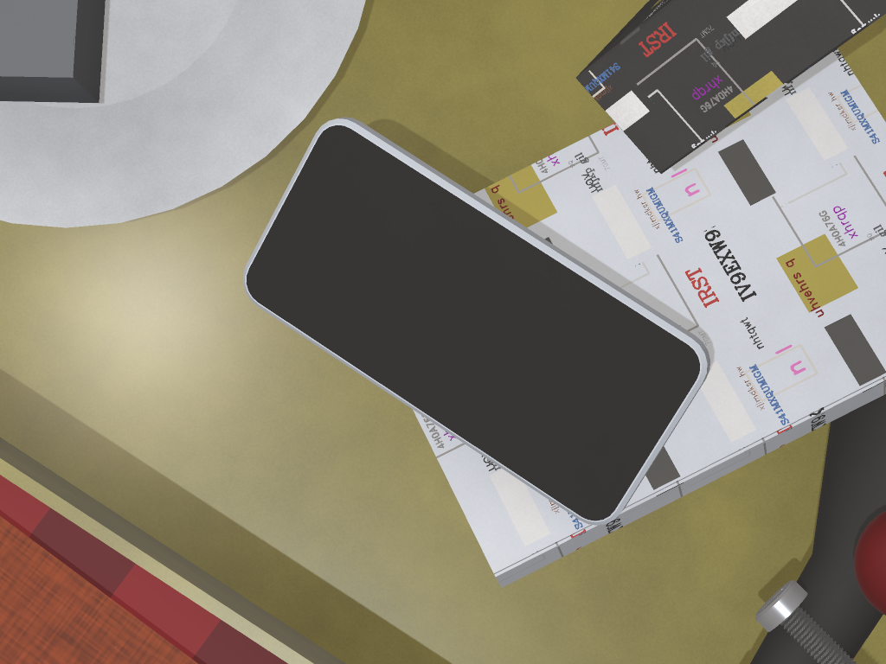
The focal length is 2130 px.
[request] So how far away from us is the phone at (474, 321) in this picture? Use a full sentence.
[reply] Relative to the camera, the phone at (474, 321) sits at a depth of 70.0 cm.
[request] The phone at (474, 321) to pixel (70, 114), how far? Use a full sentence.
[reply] Measured point to point, the phone at (474, 321) and pixel (70, 114) are 19.6 cm apart.
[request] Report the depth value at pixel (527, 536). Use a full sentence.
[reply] In this image, the depth of pixel (527, 536) is roughly 71.1 cm.
